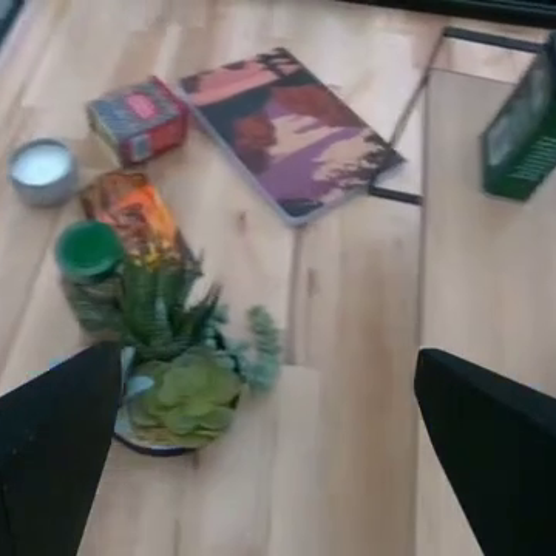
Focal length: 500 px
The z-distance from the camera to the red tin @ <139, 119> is 47.9 cm.
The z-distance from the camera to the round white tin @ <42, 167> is 46.2 cm.
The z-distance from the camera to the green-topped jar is 33.0 cm.
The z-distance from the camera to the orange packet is 45.8 cm.
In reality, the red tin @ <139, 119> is 8.5 cm wide.
